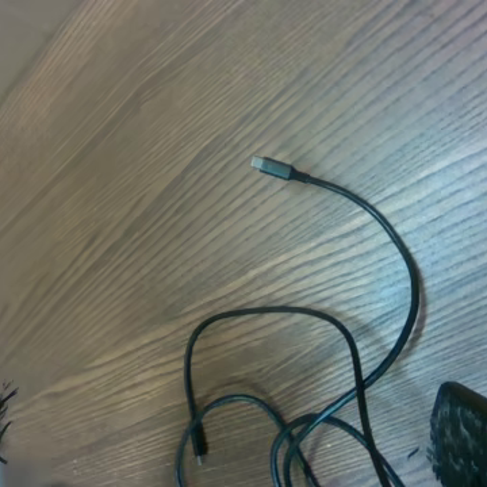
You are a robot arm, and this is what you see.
**Question:** How far away from the fingertips is the silver-tipped connector at (268, 165)?
**Answer:** Approx. 27.2 centimetres

